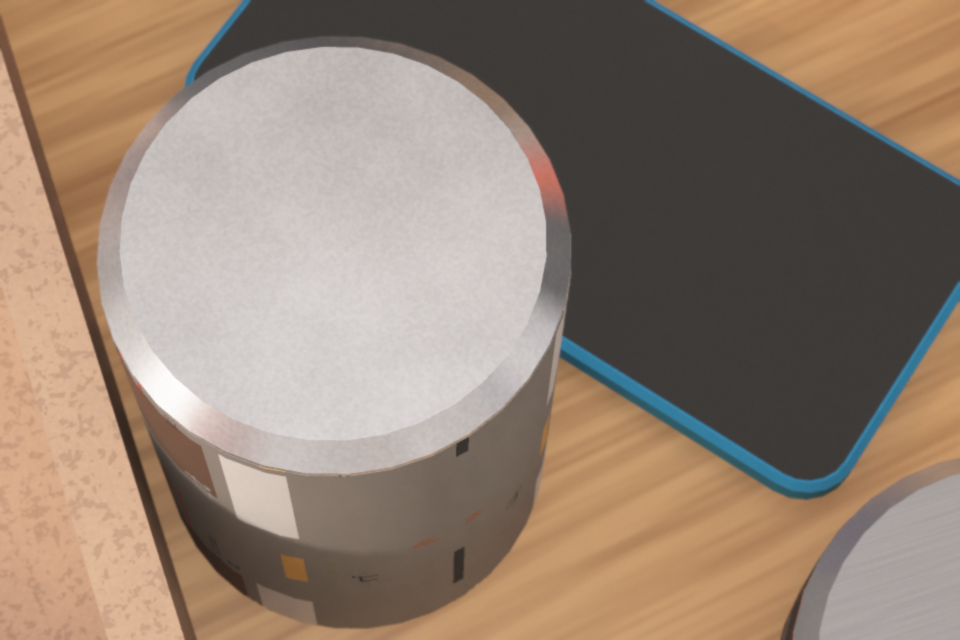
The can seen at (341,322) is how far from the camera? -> 14.0 inches.
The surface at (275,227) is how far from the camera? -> 14.2 inches.
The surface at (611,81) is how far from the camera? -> 19.1 inches.
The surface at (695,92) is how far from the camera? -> 19.0 inches.
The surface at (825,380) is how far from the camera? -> 18.2 inches.
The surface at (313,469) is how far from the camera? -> 13.8 inches.
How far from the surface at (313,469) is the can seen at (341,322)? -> 0.9 inches.
